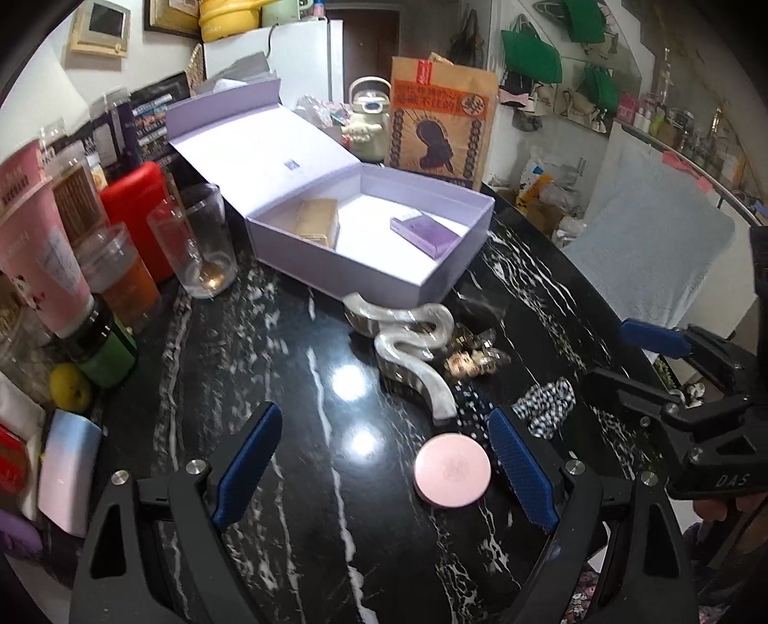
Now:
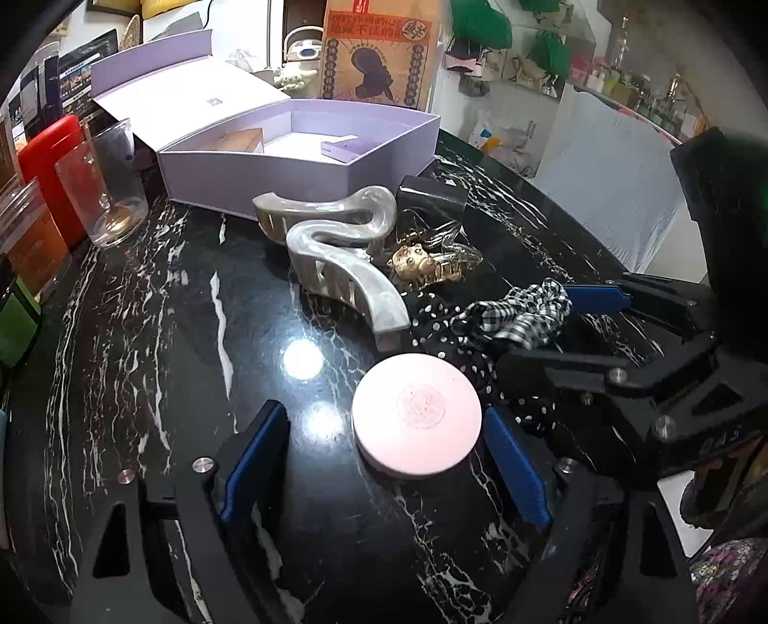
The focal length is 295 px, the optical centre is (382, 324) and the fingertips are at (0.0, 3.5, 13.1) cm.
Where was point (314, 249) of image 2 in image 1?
[395, 357]
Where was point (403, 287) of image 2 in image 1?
[454, 383]
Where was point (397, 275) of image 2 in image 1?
[451, 375]
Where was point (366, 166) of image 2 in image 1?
[432, 283]
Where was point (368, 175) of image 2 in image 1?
[434, 289]
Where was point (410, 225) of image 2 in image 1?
[460, 334]
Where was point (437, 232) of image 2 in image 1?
[480, 337]
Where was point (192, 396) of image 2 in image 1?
[300, 444]
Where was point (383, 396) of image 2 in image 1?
[433, 459]
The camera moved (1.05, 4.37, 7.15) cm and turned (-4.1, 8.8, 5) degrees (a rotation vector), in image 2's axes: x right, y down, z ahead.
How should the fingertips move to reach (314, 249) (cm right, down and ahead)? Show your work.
Same point in image 1: (395, 357)
Lens distortion: small
Corrected for the turn = (395, 357) rotated by (4.1, -8.8, -5) degrees = (352, 337)
Parallax in y = 337 - 249 = 88 px
Pixels from centre = 337 - 324 = 13 px
Depth = (focal length * move down - pixels from centre * move ahead) / parallax = (295 * 4.37 - 13 * 7.15) / 88 = (1289.15 - 92.95) / 88 = 1196.2 / 88 = 13.6 cm
Right of the camera ≈ -3.3 cm
Down from the camera ≈ -3.6 cm
From the fingertips = (right, down, depth) - fingertips = (-3.3, -3.6, 13.6) - (0.0, 3.5, 13.1) = (-3.3, -7.1, 0.5) cm
Between the fingers? no
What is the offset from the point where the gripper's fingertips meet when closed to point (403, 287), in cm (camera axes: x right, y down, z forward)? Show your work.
Same point in image 1: (454, 383)
Lens distortion: small
Corrected for the turn = (454, 383) rotated by (4.1, -8.8, -5) degrees = (411, 356)
Parallax in y = 356 - 287 = 69 px
Pixels from centre = 356 - 324 = 32 px
Depth = (focal length * move down - pixels from centre * move ahead) / parallax = (295 * 4.37 - 32 * 7.15) / 69 = (1289.15 - 228.8) / 69 = 1060.35 / 69 = 15.4 cm
Right of the camera = (x - centre x) * depth / focal length = (403 - 382) * 15.4 / 295 = 1.1 cm
Down from the camera = (y - centre y) * depth / focal length = (287 - 324) * 15.4 / 295 = -1.9 cm
From the fingertips = (right, down, depth) - fingertips = (1.1, -1.9, 15.4) - (0.0, 3.5, 13.1) = (1.1, -5.4, 2.3) cm
Between the fingers? no
